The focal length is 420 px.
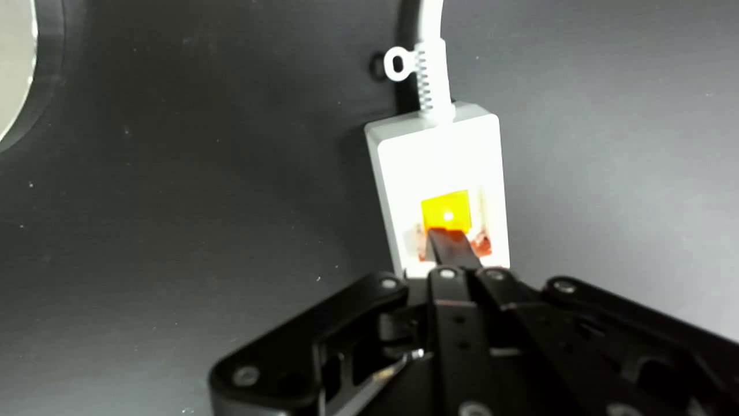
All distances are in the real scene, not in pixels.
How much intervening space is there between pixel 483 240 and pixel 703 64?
147 millimetres

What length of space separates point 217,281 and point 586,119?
202 mm

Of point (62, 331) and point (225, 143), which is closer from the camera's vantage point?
point (225, 143)

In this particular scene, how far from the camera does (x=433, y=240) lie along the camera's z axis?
0.158 metres

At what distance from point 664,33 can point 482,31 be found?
91mm

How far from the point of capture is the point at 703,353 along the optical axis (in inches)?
3.73

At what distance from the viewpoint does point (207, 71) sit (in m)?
0.175

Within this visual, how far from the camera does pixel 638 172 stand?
0.751 feet

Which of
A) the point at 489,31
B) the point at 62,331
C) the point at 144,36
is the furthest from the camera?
the point at 62,331

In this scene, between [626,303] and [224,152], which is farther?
[224,152]

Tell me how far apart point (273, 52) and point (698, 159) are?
22.9cm

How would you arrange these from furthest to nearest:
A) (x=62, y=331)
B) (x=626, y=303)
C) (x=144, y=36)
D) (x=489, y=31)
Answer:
(x=62, y=331)
(x=489, y=31)
(x=144, y=36)
(x=626, y=303)

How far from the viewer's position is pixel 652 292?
10.39 inches

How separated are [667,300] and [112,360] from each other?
0.325 meters

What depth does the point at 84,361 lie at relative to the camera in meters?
0.217

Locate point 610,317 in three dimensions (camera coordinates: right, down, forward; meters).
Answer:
(0.061, 0.027, 0.108)

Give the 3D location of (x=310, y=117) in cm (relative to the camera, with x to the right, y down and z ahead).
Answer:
(-2.7, -4.1, 18.9)

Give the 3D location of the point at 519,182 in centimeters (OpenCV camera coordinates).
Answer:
(7.7, -1.4, 22.0)

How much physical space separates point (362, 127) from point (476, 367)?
13.4cm

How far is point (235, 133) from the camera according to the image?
0.611ft

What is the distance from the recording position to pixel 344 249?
8.56 inches

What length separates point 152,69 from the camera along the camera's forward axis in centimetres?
17.1

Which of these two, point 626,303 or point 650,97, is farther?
point 650,97
